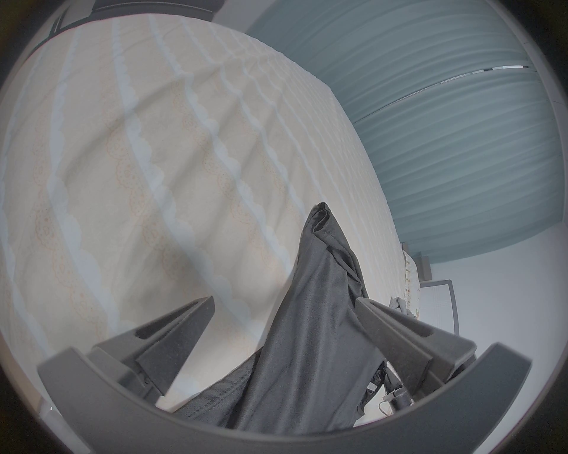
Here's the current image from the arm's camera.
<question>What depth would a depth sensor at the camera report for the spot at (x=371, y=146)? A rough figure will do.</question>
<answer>113 cm.</answer>
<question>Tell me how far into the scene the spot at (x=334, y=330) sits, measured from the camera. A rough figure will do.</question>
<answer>20 cm.</answer>
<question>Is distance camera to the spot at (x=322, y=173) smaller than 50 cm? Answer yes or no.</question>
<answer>Yes.</answer>
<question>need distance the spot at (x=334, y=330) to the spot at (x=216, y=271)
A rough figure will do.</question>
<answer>19 cm.</answer>
